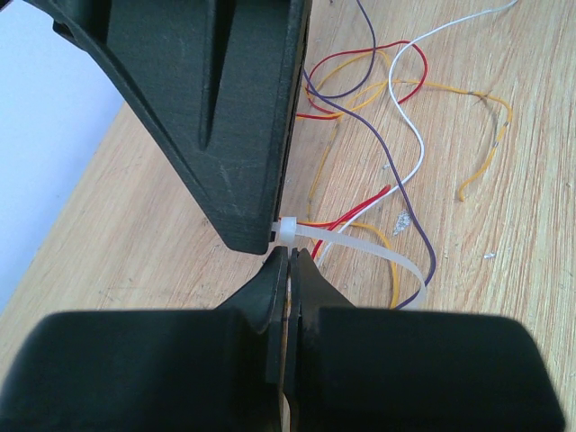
- excess range of the spot at [97, 184] relative to the spot at [210, 52] (inches): 16.8
- depth of the spot at [351, 292] (inches): 8.5
- farther target (the spot at [138, 148], the spot at [477, 193]): spot at [138, 148]
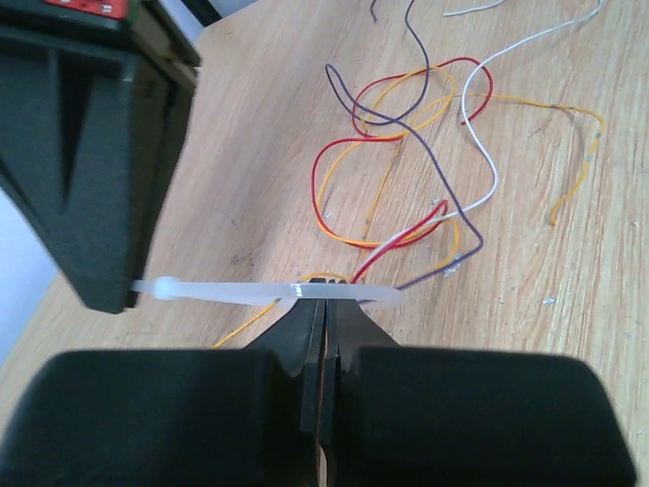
- excess range of the spot at [228, 48] relative to the spot at [405, 312] (inches): 14.1
- depth of the spot at [634, 259] (inches): 7.0
- farther target (the spot at [121, 84], the spot at [450, 140]): spot at [450, 140]
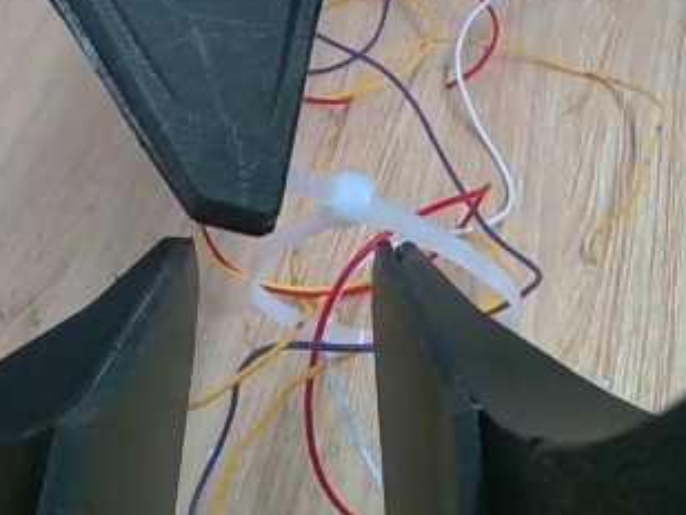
- excess range of the spot at [41, 189] relative to the spot at [183, 136] (inches): 10.6
- depth of the spot at [227, 258] (inches): 13.1
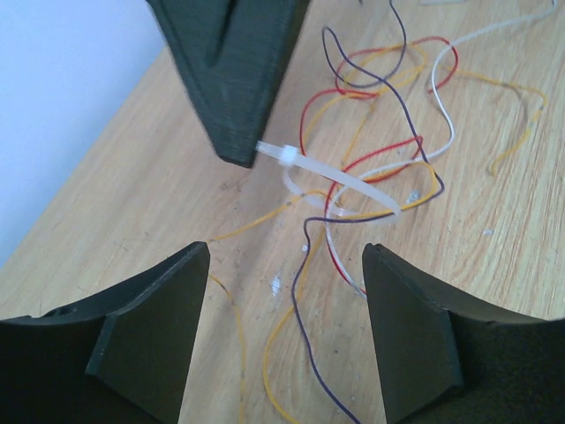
- excess range of the spot at [72, 154] relative to the spot at [60, 314] (inches): 20.4
- depth of the spot at [258, 251] (inches): 11.2
